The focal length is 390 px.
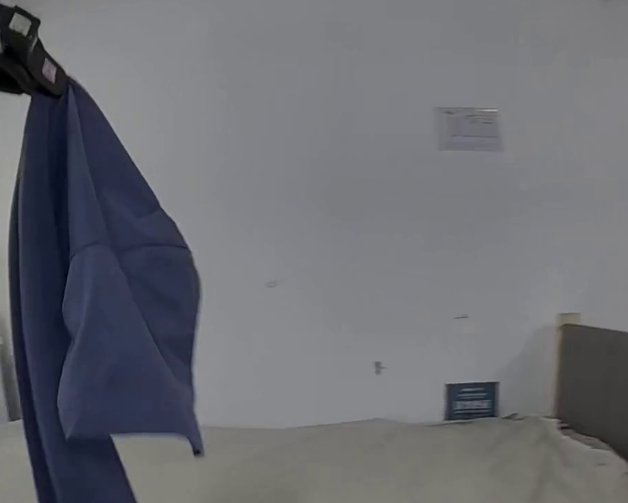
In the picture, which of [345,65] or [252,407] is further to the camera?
[345,65]

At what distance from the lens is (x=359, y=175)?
128.6cm

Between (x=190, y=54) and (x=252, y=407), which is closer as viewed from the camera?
(x=252, y=407)

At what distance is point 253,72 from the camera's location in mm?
1394

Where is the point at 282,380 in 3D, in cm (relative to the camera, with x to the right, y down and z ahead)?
(-10.6, 41.9, 123.9)

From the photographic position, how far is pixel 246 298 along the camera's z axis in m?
1.294

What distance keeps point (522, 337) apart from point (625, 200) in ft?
2.162

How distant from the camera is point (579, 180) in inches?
46.01

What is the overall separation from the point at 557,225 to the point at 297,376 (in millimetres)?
1009

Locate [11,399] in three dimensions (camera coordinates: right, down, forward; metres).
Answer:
(-1.406, 0.562, 1.374)

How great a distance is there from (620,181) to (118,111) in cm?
192.7

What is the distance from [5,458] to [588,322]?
6.208 feet

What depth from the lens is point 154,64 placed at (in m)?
1.478

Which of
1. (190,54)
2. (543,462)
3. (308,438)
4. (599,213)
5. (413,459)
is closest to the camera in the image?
(543,462)

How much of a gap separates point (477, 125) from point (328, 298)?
2.547 feet

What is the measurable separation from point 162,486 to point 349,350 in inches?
27.81

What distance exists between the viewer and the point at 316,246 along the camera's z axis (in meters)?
1.278

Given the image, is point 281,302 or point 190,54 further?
point 190,54

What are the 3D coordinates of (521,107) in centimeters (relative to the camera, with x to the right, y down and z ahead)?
(70.2, -54.9, 123.1)

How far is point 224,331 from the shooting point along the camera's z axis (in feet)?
4.239

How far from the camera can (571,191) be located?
46.02 inches

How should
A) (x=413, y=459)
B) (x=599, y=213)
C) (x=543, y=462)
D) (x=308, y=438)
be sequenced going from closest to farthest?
(x=543, y=462), (x=413, y=459), (x=308, y=438), (x=599, y=213)

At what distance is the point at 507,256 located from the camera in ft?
3.864
